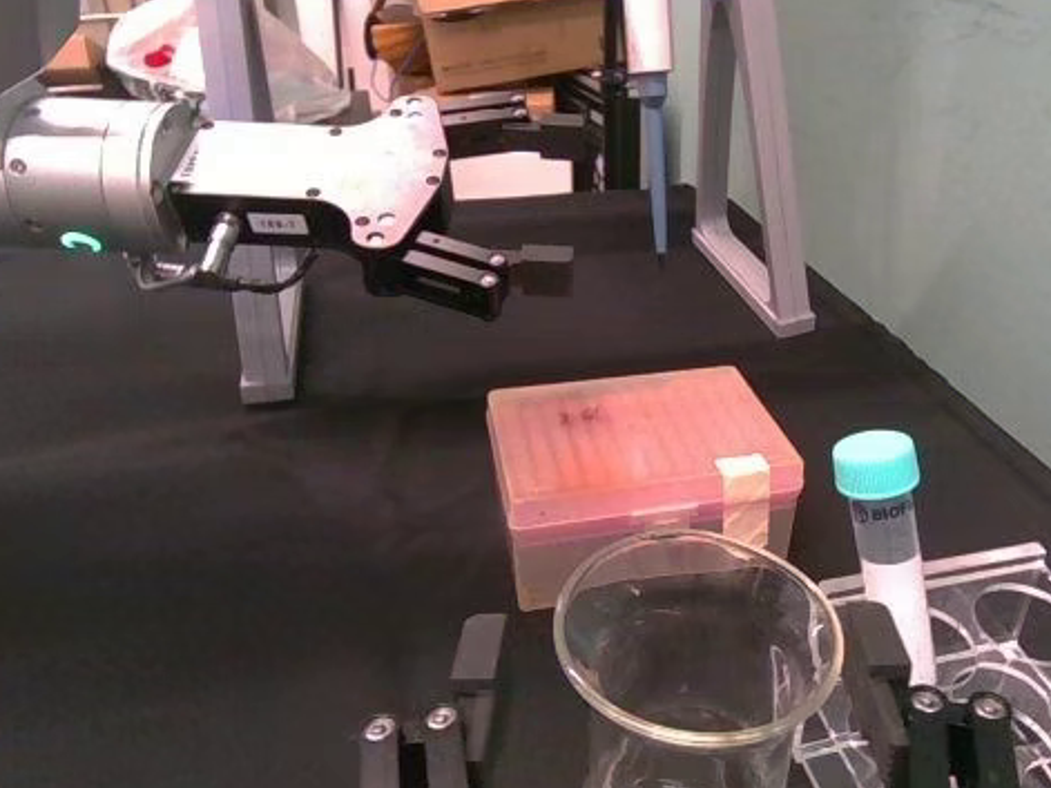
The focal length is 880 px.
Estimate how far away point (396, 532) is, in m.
0.381
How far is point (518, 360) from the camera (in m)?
0.517
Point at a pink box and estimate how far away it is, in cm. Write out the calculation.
Position in the image: (608, 460)
Edges: (503, 502), (796, 451)
Apparent size = sqrt((796 - 503)^2 + (502 - 451)^2) = 297 px
Actual size ≈ 11.7 cm
Depth = focal length * actual size / apparent size = 880 * 11.7 / 297 = 34.7 cm
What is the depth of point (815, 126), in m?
1.137
